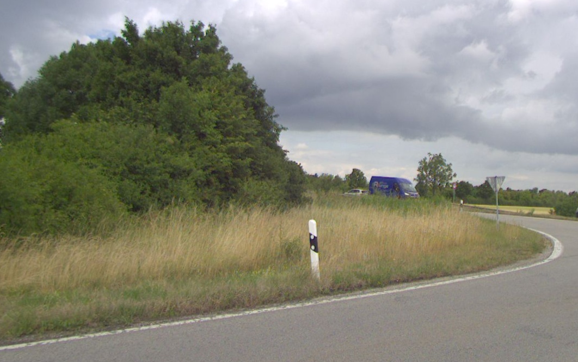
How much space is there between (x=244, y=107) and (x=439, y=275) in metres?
19.0

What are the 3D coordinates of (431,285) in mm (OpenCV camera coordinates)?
(2254, 1598, 8367)

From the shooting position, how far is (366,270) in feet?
29.9

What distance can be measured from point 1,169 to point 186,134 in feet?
35.4

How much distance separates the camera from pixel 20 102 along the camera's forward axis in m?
30.5

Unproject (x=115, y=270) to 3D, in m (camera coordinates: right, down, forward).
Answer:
(-2.71, 1.35, 8.52)

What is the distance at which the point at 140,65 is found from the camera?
27.9m

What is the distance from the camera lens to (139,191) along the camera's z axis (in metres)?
18.7

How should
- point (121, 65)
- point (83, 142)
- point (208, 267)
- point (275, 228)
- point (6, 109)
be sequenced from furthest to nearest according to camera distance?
point (6, 109)
point (121, 65)
point (83, 142)
point (275, 228)
point (208, 267)

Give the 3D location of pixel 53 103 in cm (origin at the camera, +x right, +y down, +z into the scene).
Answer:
(-1292, -409, 3019)

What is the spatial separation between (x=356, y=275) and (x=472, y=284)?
1858 mm

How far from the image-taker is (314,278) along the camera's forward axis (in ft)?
27.1

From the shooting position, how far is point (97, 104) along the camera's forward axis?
2761 cm

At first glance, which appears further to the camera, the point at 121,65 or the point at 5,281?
the point at 121,65

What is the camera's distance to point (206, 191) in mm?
21323

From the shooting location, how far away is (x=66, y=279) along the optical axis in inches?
305

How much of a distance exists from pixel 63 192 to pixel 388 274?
33.1ft

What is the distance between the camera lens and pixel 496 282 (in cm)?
882

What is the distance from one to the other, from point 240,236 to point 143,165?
8829mm

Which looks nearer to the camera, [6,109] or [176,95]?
[176,95]

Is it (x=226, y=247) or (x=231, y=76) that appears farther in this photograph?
(x=231, y=76)

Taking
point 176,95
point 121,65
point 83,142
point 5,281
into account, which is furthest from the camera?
point 121,65

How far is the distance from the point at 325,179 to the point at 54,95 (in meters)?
21.8
